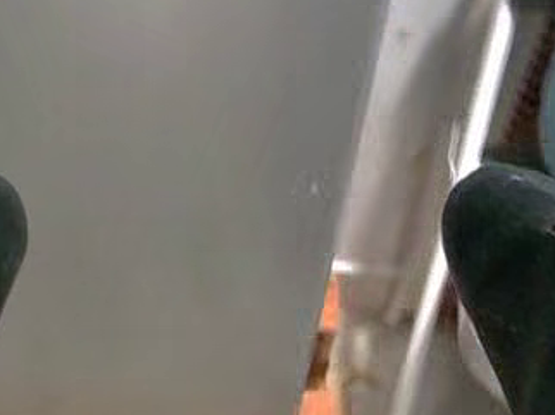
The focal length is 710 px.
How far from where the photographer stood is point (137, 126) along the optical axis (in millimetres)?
377

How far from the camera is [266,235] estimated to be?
43.5 cm

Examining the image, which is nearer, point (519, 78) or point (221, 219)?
point (221, 219)

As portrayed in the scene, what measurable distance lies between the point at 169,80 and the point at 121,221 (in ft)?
0.34

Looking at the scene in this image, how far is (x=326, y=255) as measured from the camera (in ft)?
1.50

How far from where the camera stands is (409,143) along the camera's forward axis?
3.068ft

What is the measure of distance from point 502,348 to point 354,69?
295mm

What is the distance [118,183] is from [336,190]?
12.9cm

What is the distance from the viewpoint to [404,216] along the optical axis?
3.236ft

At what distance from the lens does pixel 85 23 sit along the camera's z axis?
0.34 meters

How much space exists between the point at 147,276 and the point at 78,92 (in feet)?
0.46

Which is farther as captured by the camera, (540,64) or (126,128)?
(540,64)

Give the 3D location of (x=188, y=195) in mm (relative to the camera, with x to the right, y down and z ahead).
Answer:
(-53, -7, 410)

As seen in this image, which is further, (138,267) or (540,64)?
(540,64)

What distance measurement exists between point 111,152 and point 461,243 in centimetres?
30.9

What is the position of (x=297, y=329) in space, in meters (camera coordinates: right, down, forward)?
(0.012, 0.085, 0.500)

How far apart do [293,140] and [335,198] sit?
2.11 inches

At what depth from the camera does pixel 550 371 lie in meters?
0.08

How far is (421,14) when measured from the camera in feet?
2.78

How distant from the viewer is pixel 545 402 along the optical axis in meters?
0.08

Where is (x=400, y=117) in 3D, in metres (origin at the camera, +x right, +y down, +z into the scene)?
(0.155, -0.116, 0.920)
